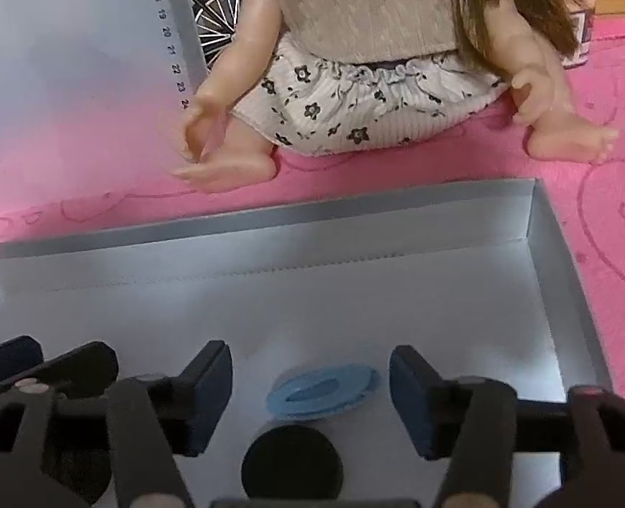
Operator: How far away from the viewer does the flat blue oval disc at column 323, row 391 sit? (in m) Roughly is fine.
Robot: Roughly 0.18 m.
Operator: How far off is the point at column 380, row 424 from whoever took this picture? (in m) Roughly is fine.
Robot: Roughly 0.17 m.
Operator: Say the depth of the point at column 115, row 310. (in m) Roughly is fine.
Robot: Roughly 0.23 m.
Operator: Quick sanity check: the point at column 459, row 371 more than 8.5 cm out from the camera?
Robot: Yes.
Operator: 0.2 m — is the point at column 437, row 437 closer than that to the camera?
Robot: Yes.
